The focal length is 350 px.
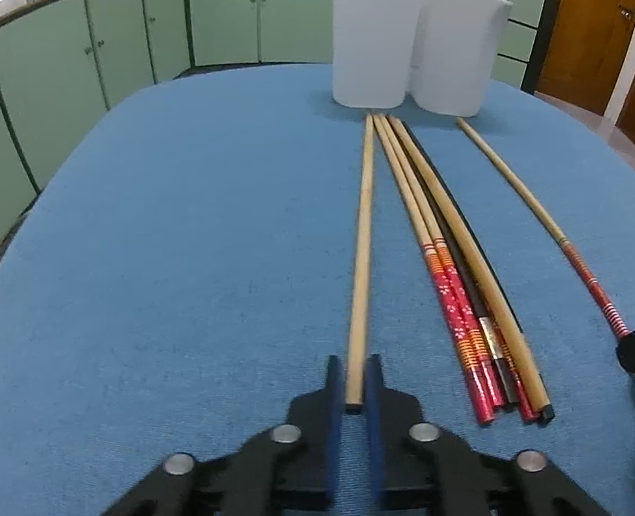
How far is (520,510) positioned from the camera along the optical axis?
49mm

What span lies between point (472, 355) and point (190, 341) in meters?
0.116

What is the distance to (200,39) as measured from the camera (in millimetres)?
1803

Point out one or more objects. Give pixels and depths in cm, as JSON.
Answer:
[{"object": "blue table", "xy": [183, 259], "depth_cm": 16.6}, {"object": "plain wooden chopstick", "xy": [362, 236], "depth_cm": 17.2}]

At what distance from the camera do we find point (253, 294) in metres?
0.152

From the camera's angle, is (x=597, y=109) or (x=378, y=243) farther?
(x=597, y=109)

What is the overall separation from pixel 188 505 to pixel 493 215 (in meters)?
0.206

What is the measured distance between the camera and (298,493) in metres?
0.063

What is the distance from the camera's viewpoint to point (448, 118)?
283mm

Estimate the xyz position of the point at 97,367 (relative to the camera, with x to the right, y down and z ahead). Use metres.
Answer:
(-0.098, 0.046, 0.125)

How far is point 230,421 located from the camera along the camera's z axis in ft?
0.371

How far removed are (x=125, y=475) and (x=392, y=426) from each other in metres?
0.099

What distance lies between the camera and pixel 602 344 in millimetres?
127

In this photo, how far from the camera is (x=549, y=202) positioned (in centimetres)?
20.3

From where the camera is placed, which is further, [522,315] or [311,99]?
[311,99]

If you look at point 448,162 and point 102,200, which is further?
point 448,162

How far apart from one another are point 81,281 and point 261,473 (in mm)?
153

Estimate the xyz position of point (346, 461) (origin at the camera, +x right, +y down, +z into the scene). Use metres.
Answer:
(0.008, 0.069, 0.103)
